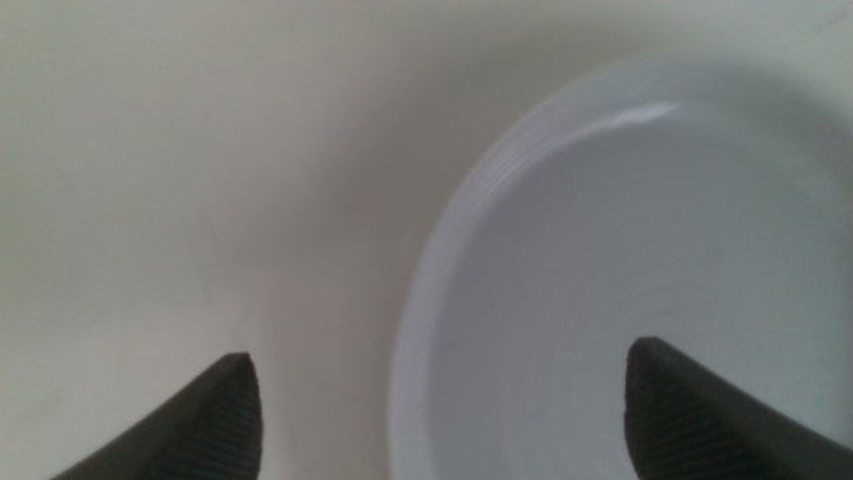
Sideways, where's the grey bowl at (640, 254) compared to the fingertips? Tell me briefly. 64 millimeters to the right or so.
Teleop check — nudging the hand 200 millimeters forward, would it still be short of the grey bowl at (640, 254)? No.
